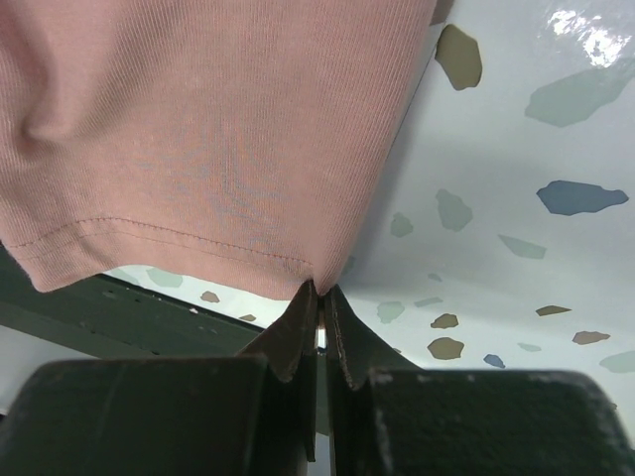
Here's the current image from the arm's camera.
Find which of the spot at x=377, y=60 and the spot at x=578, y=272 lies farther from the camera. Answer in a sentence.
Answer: I think the spot at x=578, y=272.
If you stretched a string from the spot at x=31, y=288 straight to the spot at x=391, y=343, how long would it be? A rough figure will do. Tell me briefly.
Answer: Roughly 0.20 meters.
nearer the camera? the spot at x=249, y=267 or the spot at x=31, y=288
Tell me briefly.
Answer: The spot at x=249, y=267, I think.
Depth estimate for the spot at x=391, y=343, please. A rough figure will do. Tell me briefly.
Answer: Close to 0.17 meters.
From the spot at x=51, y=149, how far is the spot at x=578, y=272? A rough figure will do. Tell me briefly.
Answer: 0.17 meters or so.
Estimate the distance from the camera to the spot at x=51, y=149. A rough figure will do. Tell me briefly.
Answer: Depth: 0.12 meters.
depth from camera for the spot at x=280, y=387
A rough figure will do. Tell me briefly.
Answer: Close to 0.04 meters.
